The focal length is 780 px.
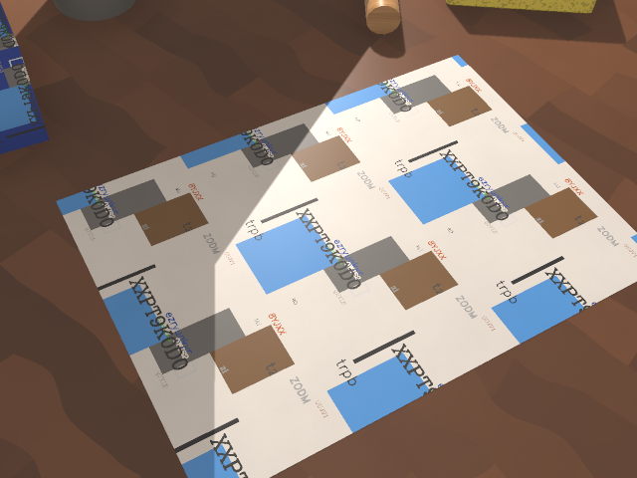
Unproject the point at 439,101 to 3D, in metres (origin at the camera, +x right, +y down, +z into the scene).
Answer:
(0.083, -0.094, 0.531)

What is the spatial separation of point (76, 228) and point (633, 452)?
324mm

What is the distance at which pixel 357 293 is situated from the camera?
1.421ft

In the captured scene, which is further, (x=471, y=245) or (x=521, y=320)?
(x=471, y=245)

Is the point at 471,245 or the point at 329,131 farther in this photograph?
the point at 329,131

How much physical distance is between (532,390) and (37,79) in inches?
14.81

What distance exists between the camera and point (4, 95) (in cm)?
45.3

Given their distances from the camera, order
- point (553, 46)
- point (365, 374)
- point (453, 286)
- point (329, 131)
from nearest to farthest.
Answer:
point (365, 374), point (453, 286), point (329, 131), point (553, 46)

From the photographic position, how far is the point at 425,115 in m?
0.522

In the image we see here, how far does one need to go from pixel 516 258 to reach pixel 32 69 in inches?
13.61

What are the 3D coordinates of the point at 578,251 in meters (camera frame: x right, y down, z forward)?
(0.153, 0.007, 0.458)

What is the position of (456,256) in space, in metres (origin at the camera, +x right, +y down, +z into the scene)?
(0.080, 0.010, 0.452)

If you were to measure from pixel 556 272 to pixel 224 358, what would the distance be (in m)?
0.196

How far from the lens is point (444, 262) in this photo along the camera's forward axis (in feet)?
1.472

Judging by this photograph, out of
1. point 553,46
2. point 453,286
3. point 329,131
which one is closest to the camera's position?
point 453,286

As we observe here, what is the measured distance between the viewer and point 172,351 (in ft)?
1.333

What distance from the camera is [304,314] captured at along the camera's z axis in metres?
0.423

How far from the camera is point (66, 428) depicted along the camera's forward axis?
0.378m

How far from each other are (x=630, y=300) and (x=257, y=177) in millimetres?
230

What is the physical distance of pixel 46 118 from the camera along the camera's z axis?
50.5 centimetres

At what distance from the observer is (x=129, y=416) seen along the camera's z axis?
38.3 centimetres

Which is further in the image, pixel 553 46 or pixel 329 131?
pixel 553 46

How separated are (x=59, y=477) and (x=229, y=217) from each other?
172mm
